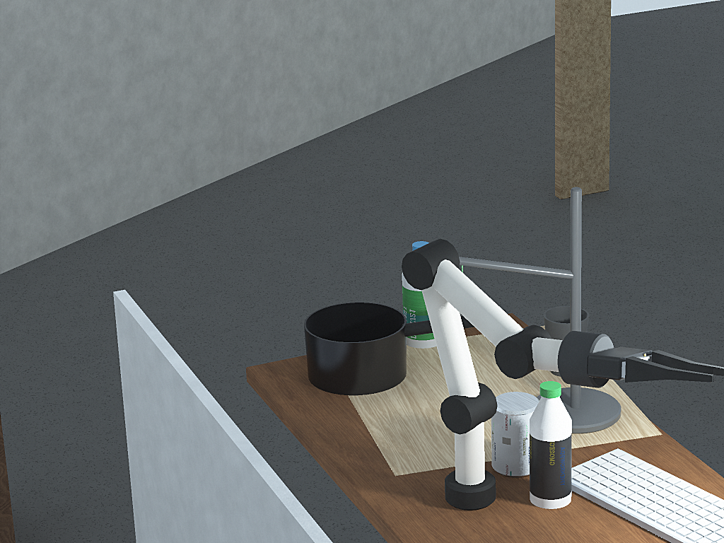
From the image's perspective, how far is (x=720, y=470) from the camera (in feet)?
14.730

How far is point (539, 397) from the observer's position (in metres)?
3.130

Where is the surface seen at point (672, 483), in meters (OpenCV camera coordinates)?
(0.452, 0.309, 2.842)

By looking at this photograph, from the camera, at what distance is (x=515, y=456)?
2894 millimetres

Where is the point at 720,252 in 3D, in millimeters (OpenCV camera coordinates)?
(1052, -57, 5739)

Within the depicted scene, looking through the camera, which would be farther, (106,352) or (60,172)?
(60,172)

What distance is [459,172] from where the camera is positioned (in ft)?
21.277

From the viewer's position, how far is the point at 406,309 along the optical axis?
3348 millimetres

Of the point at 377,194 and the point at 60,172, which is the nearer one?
the point at 60,172

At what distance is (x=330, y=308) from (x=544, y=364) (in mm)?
748

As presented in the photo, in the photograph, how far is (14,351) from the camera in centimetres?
526.0

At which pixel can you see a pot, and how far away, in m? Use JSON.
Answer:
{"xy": [363, 358], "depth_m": 3.169}

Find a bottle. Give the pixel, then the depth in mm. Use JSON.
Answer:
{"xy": [550, 450], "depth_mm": 2786}

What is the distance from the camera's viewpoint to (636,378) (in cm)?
251.1

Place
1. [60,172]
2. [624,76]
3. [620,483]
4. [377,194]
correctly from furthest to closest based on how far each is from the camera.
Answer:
[624,76] → [377,194] → [60,172] → [620,483]

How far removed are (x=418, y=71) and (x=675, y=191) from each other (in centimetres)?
142.0

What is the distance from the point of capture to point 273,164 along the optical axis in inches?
261.05

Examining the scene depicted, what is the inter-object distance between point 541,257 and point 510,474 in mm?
2879

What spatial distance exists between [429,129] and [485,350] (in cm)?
363.5
